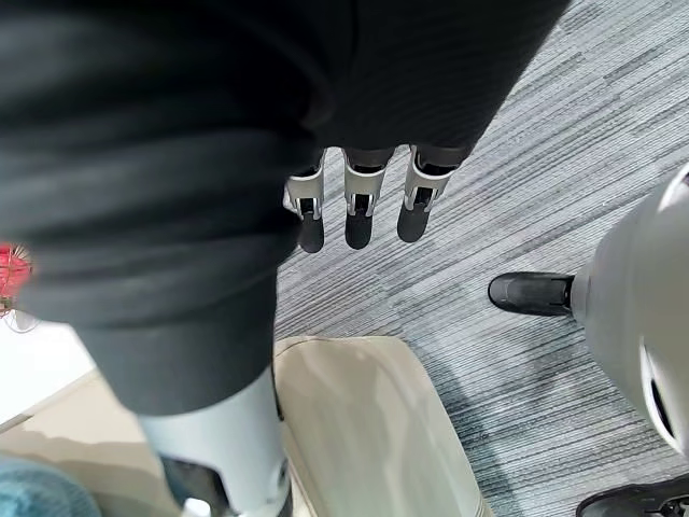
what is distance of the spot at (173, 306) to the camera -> about 5.1 centimetres
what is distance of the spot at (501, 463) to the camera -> about 52.6 centimetres
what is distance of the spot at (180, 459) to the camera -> about 6.4 centimetres
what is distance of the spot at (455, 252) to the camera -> about 57.5 centimetres
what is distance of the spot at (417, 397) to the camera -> about 42.8 centimetres
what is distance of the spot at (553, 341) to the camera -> about 51.2 centimetres
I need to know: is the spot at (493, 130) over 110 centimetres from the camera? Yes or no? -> no
